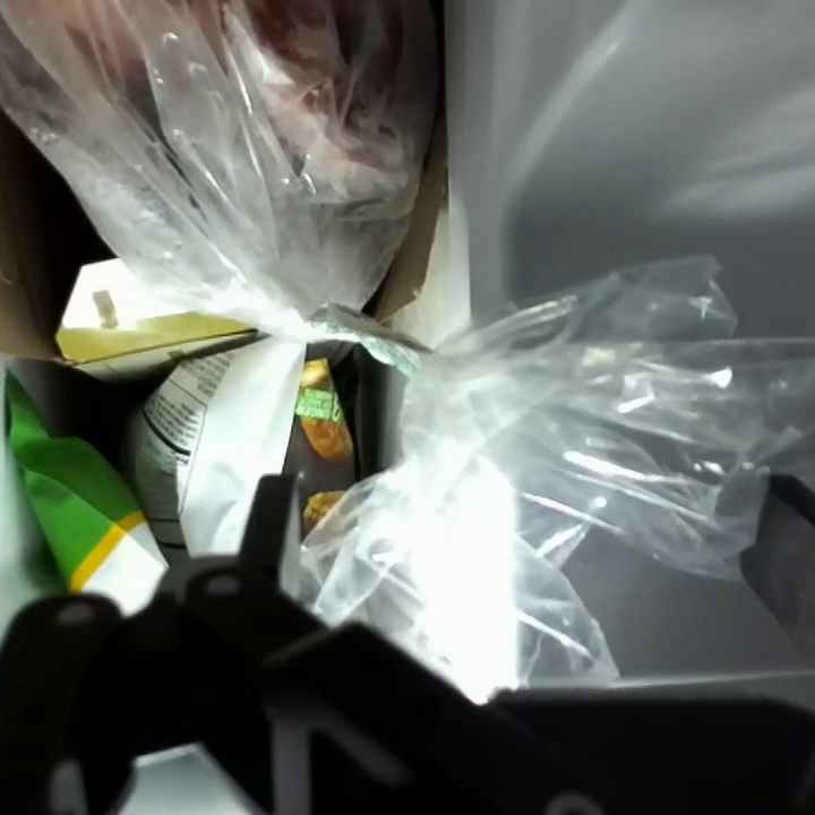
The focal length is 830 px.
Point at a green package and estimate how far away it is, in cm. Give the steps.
Pixel: (84, 502)
Edges: (32, 508), (113, 470)
Size in the image = √((113 − 32)² + (508 − 470)²) = 89 px
Physical size ≈ 3.3 cm
Distance from the camera = focal length × physical size / size in the image = 830 × 3.3 / 89 = 30.8 cm
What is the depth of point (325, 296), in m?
0.264
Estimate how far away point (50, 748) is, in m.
0.085
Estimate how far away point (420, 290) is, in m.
0.269
